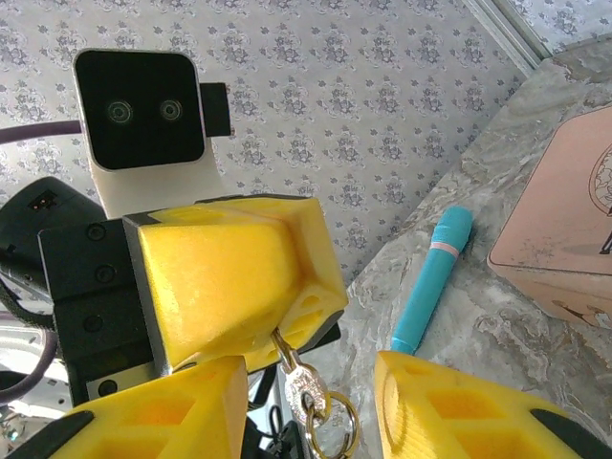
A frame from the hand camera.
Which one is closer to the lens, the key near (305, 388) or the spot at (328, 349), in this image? Checking the key near (305, 388) against the spot at (328, 349), the one with less depth is the key near (305, 388).
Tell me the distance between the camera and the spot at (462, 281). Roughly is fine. The camera sees the spot at (462, 281) at a depth of 47cm.
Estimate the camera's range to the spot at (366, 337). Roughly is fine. The depth of the spot at (366, 337) is 56cm.
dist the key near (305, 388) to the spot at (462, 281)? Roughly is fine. The direct distance between the key near (305, 388) and the spot at (462, 281) works out to 43cm.
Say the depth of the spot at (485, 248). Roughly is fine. The depth at the spot at (485, 248) is 47cm.
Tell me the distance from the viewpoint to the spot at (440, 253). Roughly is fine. Looking through the camera, the spot at (440, 253) is about 49cm away.
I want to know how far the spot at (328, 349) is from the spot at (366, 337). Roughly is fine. The vector from the spot at (328, 349) to the spot at (366, 337) has a length of 9cm.
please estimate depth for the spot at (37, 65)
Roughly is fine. The spot at (37, 65) appears at a camera distance of 59cm.
